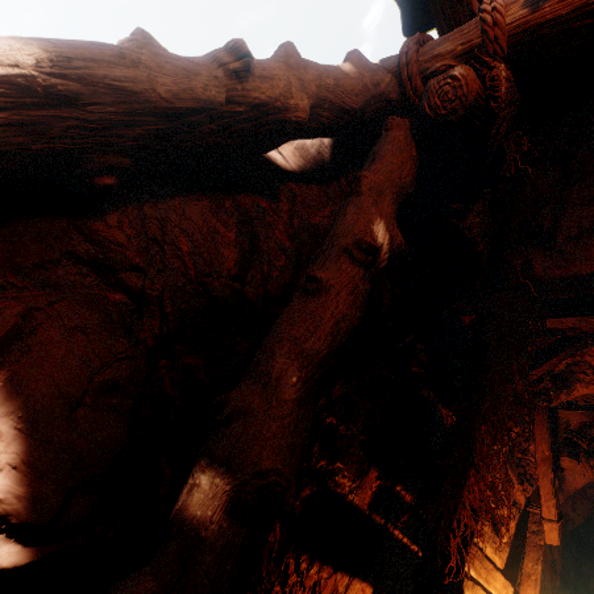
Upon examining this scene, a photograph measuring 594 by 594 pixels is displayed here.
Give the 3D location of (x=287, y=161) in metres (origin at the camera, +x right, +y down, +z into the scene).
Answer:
(-0.04, -0.88, 2.92)

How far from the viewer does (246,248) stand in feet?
7.24

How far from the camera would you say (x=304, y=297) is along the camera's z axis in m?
2.15

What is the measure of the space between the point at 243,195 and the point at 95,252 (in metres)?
0.88

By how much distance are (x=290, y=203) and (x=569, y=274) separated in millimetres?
2941

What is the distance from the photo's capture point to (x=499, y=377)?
10.7 ft

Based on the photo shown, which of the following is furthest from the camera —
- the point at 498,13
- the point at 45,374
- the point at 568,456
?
the point at 568,456

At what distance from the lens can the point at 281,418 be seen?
1.73 meters

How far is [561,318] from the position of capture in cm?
382

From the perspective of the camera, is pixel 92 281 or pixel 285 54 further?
pixel 285 54

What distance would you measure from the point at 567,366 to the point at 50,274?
193 inches

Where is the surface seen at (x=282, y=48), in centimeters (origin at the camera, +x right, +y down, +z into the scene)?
(-6, -129, 240)

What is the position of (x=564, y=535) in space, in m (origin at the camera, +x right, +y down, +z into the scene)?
(4.96, 4.42, 6.86)

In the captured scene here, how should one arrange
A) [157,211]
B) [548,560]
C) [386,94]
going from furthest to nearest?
1. [548,560]
2. [386,94]
3. [157,211]

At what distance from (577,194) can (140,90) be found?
3.21 m

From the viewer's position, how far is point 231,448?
5.44ft

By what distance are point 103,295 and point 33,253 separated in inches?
9.3

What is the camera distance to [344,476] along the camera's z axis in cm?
286

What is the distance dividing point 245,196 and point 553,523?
16.7 feet

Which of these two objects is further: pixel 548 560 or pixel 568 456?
pixel 548 560

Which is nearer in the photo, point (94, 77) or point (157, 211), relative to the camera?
point (94, 77)

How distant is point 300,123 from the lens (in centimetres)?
219

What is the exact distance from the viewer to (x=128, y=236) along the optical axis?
174 cm
